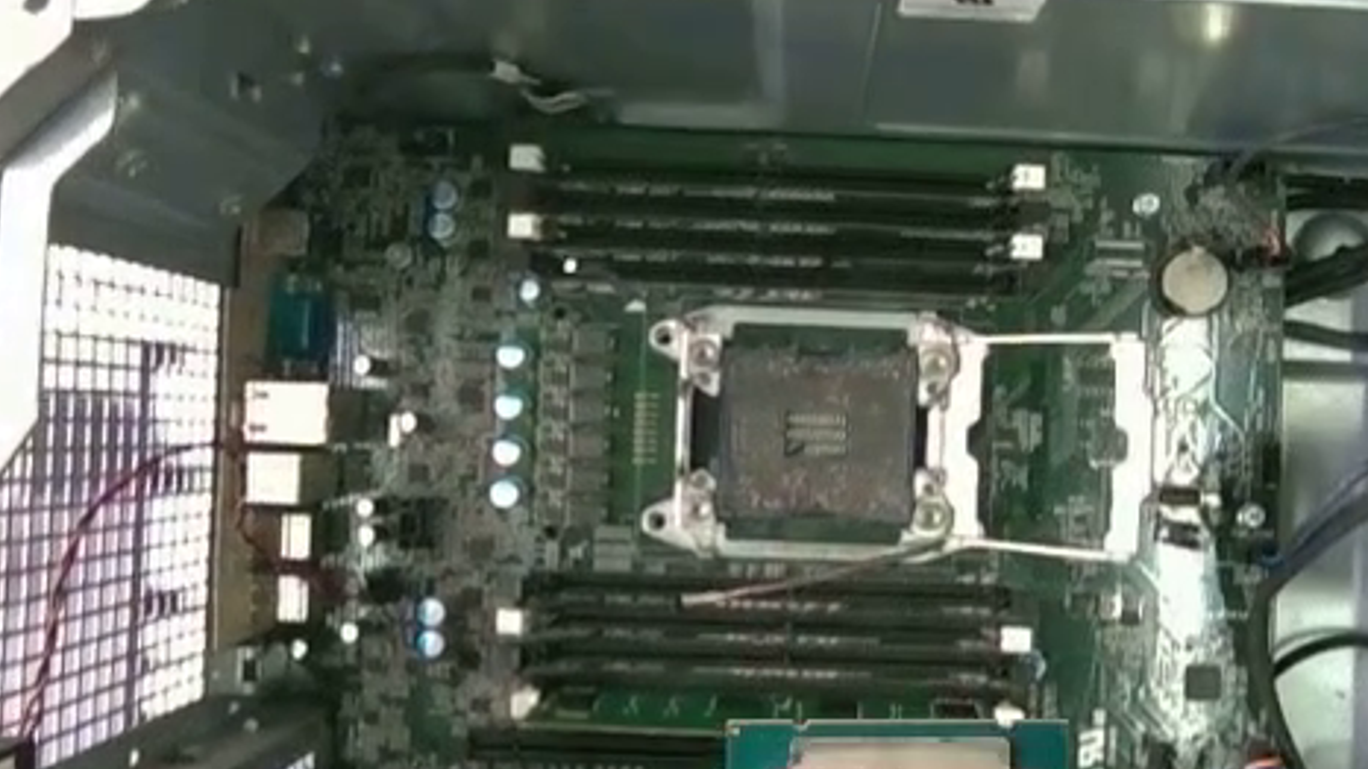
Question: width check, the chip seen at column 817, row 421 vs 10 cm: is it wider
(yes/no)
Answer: no

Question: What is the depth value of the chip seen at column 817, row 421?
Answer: approx. 35.3 cm

